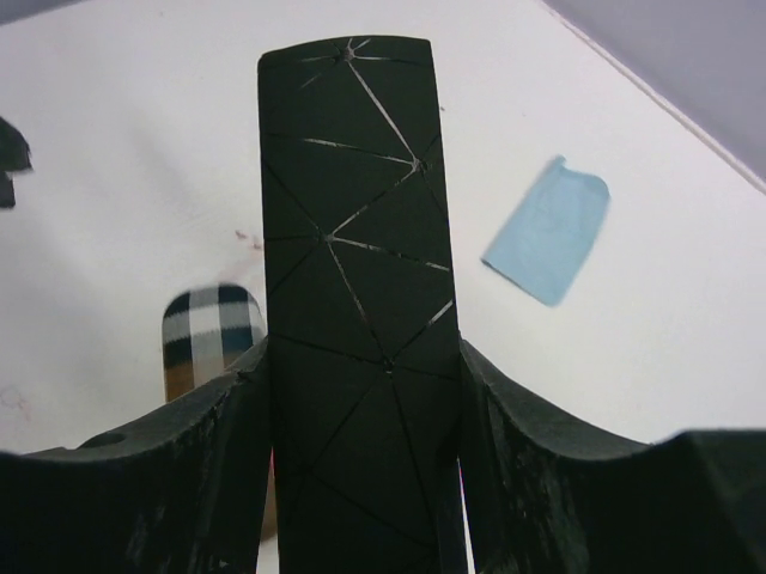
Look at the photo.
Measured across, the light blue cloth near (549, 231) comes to 70 millimeters.
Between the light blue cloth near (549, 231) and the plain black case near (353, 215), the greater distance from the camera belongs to the light blue cloth.
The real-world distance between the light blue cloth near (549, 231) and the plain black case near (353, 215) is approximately 303 millimeters.
